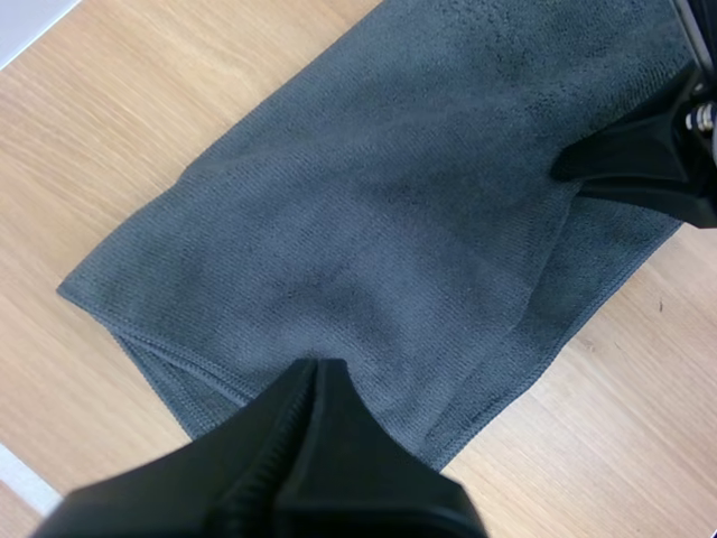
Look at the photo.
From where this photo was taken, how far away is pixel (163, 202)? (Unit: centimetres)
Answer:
20.7 cm
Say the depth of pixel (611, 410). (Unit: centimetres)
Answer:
23.9 cm
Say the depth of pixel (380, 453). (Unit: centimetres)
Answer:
6.9 cm
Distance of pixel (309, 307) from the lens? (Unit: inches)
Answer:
8.4 in
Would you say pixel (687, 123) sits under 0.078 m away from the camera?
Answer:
Nope
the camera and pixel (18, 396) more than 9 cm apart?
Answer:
Yep
